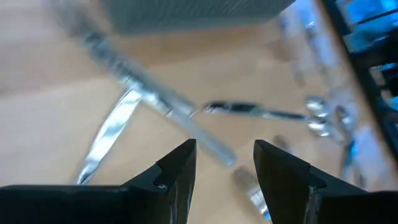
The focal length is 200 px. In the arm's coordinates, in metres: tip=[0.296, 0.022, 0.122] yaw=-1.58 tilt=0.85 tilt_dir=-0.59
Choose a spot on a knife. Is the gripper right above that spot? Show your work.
Knife: at (155, 102)
Spot straight below the gripper: (146, 165)
Offset right in the picture ≈ 0.003 m
Offset up in the picture ≈ 0.071 m
Picture right, in the arm's axes = (cos(yaw), sin(yaw)) = (cos(-1.58), sin(-1.58)) = (-0.009, -1.000)
Picture up, in the arm's axes = (-sin(yaw), cos(yaw)) = (1.000, -0.009)
Move = offset right × picture right + offset up × picture up = 0.003 × (-0.009, -1.000) + 0.071 × (1.000, -0.009) = (0.071, -0.004) m
Goal = tip + move = (0.296, 0.022) + (0.071, -0.004) = (0.367, 0.018) m
Length of the move = √(0.071² + (-0.004)²) = 0.071 m
Lined up (within 0.02 m)? 0.071 ≥ 0.02, so no
